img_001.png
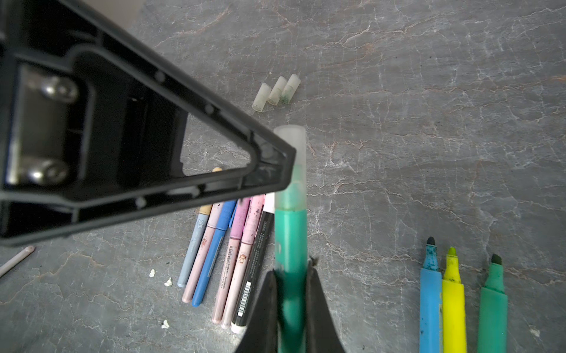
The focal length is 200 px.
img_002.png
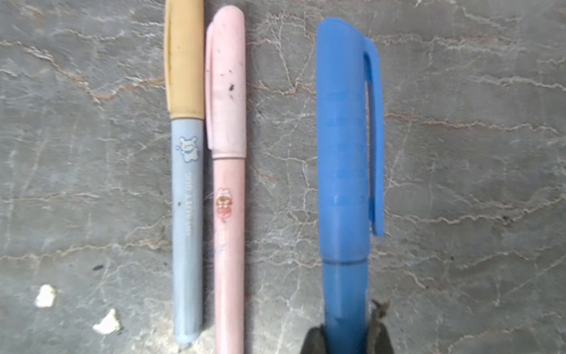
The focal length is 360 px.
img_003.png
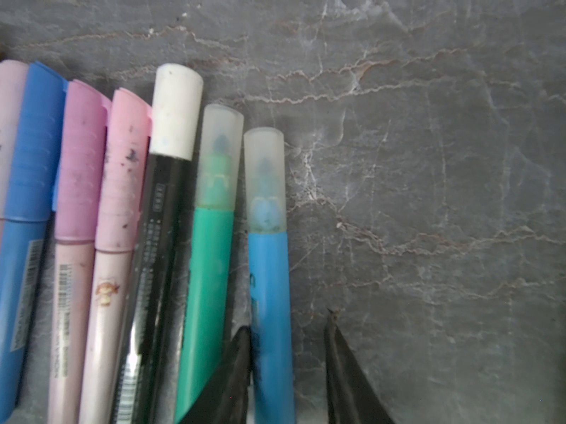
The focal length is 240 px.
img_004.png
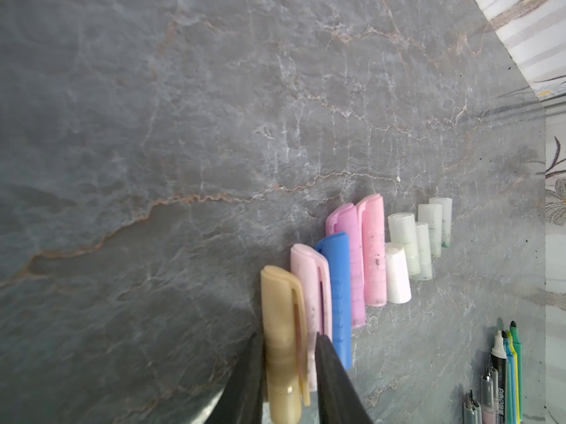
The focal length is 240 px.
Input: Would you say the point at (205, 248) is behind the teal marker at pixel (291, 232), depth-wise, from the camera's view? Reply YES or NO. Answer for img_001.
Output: YES.
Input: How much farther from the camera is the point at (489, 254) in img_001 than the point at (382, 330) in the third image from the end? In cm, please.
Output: 8.6 centimetres.
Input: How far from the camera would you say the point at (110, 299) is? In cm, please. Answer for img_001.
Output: 26.1 centimetres.
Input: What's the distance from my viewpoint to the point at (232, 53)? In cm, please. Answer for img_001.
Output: 34.6 centimetres.
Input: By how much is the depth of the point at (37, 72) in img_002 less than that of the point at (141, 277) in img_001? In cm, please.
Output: 7.6 centimetres.
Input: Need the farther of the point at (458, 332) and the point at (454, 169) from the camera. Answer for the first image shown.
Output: The point at (454, 169).
